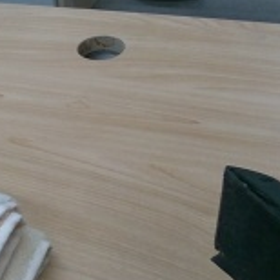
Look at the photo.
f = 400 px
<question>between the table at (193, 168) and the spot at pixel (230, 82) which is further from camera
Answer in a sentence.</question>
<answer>Depth comparison of the table at (193, 168) and the spot at pixel (230, 82): the farther is the spot at pixel (230, 82).</answer>
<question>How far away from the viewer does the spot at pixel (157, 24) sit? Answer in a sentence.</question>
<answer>From the lens, the spot at pixel (157, 24) is about 456 mm away.</answer>
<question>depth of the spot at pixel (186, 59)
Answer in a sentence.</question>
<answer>The spot at pixel (186, 59) appears at a camera distance of 399 mm.</answer>
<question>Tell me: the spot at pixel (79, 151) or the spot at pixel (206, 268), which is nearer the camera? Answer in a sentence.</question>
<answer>For the spot at pixel (79, 151) versus the spot at pixel (206, 268), closer to the camera is the spot at pixel (206, 268).</answer>
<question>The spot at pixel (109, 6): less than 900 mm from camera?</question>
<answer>Nope.</answer>
